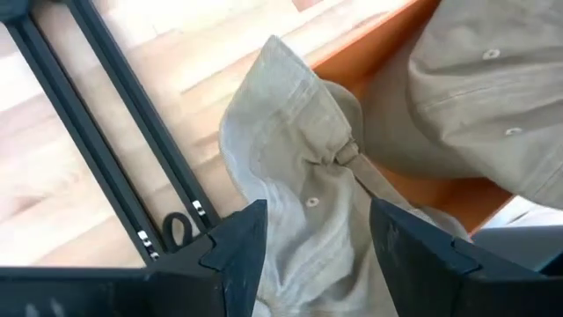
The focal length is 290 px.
Which vertical edge of the picture, right or left, is furthest from the orange bin located at [470, 198]? Answer: Left
Is it true that the part of the orange bin located at [470, 198] is anywhere but the left half of the image? Answer: Yes
Suppose the hat located at [478, 92] gets nudged to the left in the picture; would it end up more centred? Answer: Yes
Where should a highlight box go to cover the hat located at [478, 92], right or left? Answer: Right
